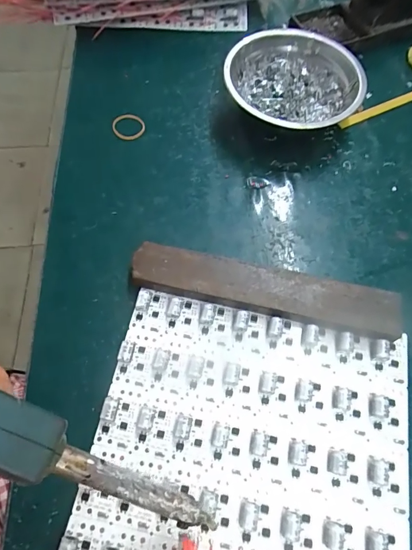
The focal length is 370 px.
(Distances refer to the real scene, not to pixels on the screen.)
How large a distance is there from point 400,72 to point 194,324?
13.63 inches

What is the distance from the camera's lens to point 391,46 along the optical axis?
40.1 centimetres

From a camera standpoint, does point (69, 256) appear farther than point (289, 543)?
Yes

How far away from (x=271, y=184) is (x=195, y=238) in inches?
3.36

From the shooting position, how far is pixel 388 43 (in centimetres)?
40.1

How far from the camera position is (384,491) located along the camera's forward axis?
0.23m

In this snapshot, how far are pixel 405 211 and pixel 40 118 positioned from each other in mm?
1317

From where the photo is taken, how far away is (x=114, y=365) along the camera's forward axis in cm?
26.5

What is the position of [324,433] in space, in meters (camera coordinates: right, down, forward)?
(0.079, 0.106, 0.247)

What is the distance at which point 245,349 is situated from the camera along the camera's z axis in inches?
10.62

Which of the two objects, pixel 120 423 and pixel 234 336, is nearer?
pixel 120 423

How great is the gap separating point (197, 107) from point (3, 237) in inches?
39.30

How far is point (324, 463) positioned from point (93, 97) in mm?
383

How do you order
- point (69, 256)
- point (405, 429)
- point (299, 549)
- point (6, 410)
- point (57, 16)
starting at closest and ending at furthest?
point (6, 410)
point (299, 549)
point (405, 429)
point (69, 256)
point (57, 16)

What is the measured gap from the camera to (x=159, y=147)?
35.0 cm

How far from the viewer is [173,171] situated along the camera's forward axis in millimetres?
338

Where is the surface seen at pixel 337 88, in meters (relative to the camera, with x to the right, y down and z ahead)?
(0.125, -0.179, 0.354)

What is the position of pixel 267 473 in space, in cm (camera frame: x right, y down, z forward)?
(3.9, 12.7, 23.7)

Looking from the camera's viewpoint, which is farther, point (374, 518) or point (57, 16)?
point (57, 16)

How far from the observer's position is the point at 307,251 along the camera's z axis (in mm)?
303

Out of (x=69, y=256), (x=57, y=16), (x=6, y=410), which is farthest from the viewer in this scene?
(x=57, y=16)

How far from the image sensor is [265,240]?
0.31 metres

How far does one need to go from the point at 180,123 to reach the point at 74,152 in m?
0.11
